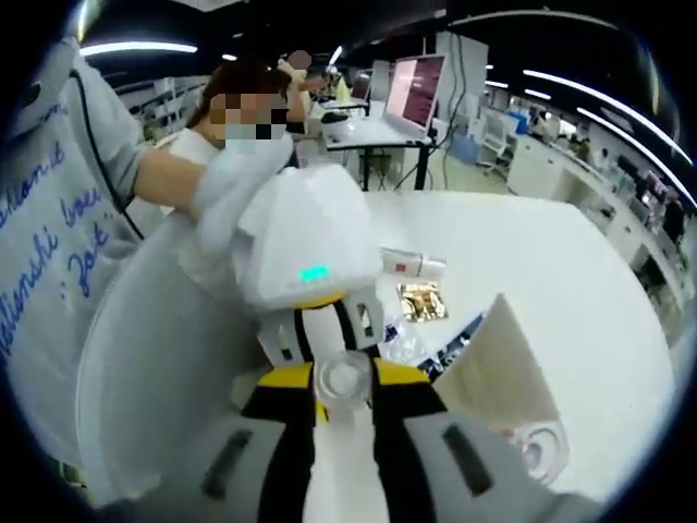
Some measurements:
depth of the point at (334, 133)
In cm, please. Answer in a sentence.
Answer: The point at (334, 133) sits 54.8 centimetres from the camera.
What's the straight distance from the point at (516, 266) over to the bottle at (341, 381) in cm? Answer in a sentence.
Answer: Measured in 3D, the distance from the point at (516, 266) to the bottle at (341, 381) is 41.9 centimetres.
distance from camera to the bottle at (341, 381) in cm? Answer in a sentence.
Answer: The z-distance from the camera to the bottle at (341, 381) is 9.9 centimetres.
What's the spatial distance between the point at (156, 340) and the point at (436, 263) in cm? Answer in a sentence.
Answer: Measured point to point, the point at (156, 340) and the point at (436, 263) are 37.6 centimetres apart.
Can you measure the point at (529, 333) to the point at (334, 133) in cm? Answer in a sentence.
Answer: The estimated distance from the point at (334, 133) to the point at (529, 333) is 62.1 centimetres.
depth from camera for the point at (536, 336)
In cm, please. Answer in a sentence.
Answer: From the lens, the point at (536, 336) is about 24.3 centimetres away.
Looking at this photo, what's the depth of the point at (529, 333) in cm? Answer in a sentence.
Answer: The point at (529, 333) sits 24.8 centimetres from the camera.
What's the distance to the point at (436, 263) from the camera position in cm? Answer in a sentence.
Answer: The point at (436, 263) lies at roughly 32.7 centimetres from the camera.
